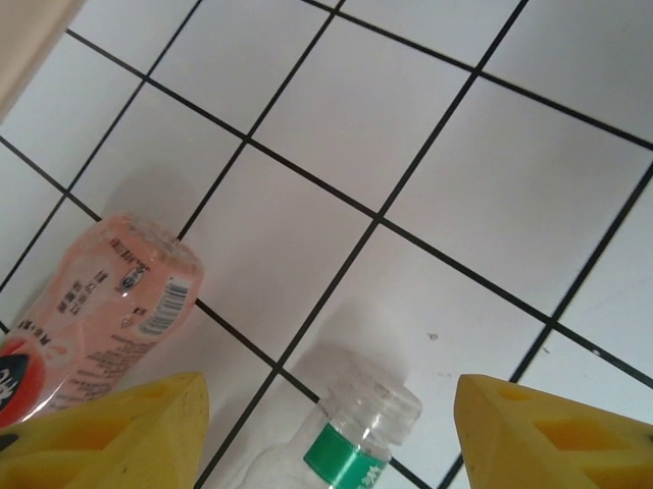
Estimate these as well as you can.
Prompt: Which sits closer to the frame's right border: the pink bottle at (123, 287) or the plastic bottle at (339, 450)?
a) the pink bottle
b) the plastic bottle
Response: b

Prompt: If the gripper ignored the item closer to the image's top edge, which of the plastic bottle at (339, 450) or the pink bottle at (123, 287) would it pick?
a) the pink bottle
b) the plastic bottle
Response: b

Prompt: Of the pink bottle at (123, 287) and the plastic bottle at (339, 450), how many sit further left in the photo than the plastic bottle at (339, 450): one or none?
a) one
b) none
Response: a

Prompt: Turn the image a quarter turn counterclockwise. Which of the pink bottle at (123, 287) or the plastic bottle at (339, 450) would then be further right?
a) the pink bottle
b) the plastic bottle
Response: b

